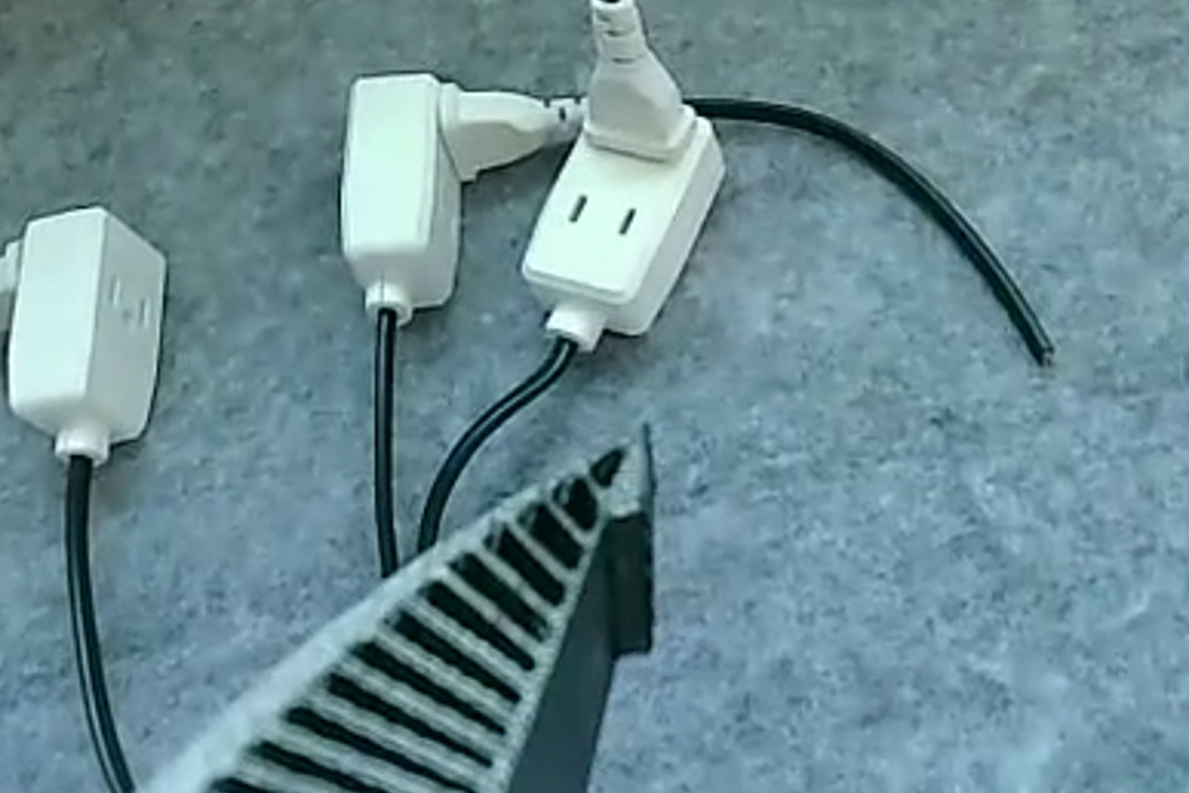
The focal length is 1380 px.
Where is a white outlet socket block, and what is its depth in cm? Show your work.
Location: (625, 219)
Opposite edges: (553, 188), (687, 255)
Apparent span = sqrt((687 - 553)^2 + (255 - 188)^2) = 150 px
Actual span: about 3.3 cm
Distance from the camera = focal length * actual span / apparent span = 1380 * 3.3 / 150 = 30.4 cm
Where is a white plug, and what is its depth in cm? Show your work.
Location: (425, 136)
Opposite edges: (427, 304), (468, 93)
Apparent span = sqrt((468 - 427)^2 + (304 - 93)^2) = 215 px
Actual span: about 5.0 cm
Distance from the camera = focal length * actual span / apparent span = 1380 * 5.0 / 215 = 32.1 cm
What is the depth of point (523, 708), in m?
0.10
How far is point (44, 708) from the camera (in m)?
0.29
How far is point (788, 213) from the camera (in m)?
0.31
